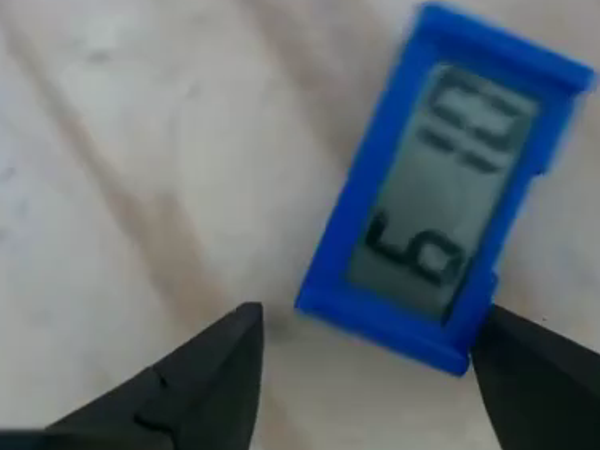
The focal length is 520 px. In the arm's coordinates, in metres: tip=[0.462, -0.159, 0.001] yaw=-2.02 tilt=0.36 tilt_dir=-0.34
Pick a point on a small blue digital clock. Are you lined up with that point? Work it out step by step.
Small blue digital clock: at (484, 90)
Where the gripper would land: (364, 320)
Gap right in the image: about 0.021 m
Gap up in the image: about 0.044 m
Image right, in the arm's axes = (cos(yaw), sin(yaw)) = (cos(-2.02), sin(-2.02)) = (-0.434, -0.901)
Image up, in the arm's axes = (-sin(yaw), cos(yaw)) = (0.901, -0.434)
Move = gap right * image right + gap up * image up = 0.021 * (-0.434, -0.901) + 0.044 * (0.901, -0.434) = (0.031, -0.038) m
Goal = tip + move = (0.462, -0.159) + (0.031, -0.038) = (0.493, -0.197) m
Distance to move = sqrt(0.031^2 + (-0.038)^2) = 0.049 m
Lined up (within 0.02 m)? 0.049 >= 0.02, so no
